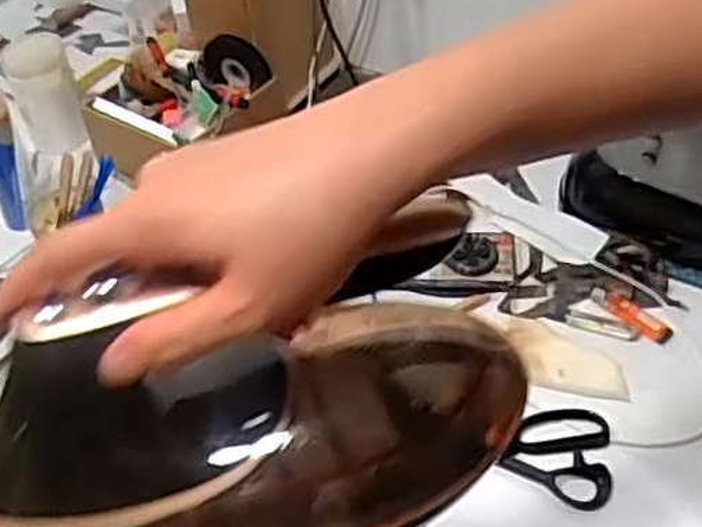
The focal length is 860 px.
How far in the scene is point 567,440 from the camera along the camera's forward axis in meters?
0.812

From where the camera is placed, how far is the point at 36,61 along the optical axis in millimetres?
1116

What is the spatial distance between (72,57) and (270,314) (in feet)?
4.014

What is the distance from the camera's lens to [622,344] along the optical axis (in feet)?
2.911

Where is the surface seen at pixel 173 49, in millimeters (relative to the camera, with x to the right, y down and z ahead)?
(-243, -292, 1146)

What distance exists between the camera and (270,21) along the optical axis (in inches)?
44.19

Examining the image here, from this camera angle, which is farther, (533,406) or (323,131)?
(533,406)

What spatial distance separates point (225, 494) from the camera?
1.111ft

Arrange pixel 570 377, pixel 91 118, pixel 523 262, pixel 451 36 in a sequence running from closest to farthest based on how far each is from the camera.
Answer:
pixel 570 377 < pixel 523 262 < pixel 91 118 < pixel 451 36

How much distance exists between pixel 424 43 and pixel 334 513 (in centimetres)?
103.3

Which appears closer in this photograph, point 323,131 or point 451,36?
point 323,131

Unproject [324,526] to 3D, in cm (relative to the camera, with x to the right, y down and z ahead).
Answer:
(-1.1, 10.1, 34.5)

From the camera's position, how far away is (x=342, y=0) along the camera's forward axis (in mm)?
1191

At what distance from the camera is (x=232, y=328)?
0.942 ft

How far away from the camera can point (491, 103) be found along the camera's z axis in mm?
298

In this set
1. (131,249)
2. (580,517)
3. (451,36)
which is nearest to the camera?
(131,249)

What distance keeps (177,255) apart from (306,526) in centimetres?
12.3

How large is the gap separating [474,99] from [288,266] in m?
0.086

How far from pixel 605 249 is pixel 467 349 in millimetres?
618

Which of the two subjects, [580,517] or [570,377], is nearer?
[580,517]

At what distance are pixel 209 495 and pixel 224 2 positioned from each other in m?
0.907

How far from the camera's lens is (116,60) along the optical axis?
1378 millimetres

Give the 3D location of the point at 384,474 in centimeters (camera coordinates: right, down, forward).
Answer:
(1.2, 8.2, 34.7)
